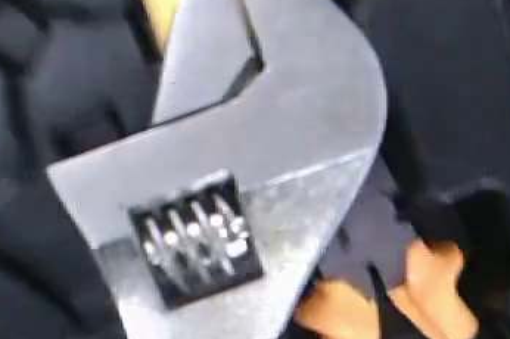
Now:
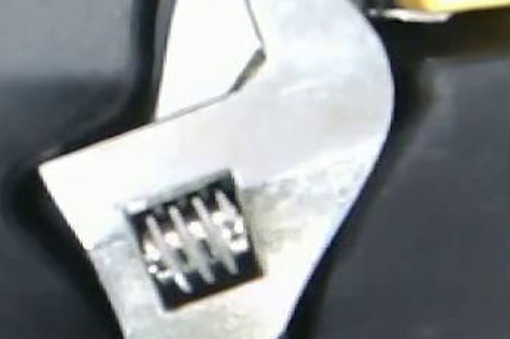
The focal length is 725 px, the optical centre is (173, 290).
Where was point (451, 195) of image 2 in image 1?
hidden
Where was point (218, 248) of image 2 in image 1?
moved
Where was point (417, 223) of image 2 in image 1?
hidden
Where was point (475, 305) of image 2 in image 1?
hidden
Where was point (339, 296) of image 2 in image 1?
hidden
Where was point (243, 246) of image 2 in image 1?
moved
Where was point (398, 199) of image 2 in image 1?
hidden
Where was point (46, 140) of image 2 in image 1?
out of view
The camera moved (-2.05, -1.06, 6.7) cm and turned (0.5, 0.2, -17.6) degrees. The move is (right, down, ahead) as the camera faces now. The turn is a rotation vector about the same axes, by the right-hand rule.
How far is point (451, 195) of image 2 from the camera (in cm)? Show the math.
Match in image 1: hidden, so can't triangulate
Depth ≈ 10.9 cm
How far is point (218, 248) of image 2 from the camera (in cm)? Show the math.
Match in image 1: it moved, so can't triangulate
Depth ≈ 10.4 cm
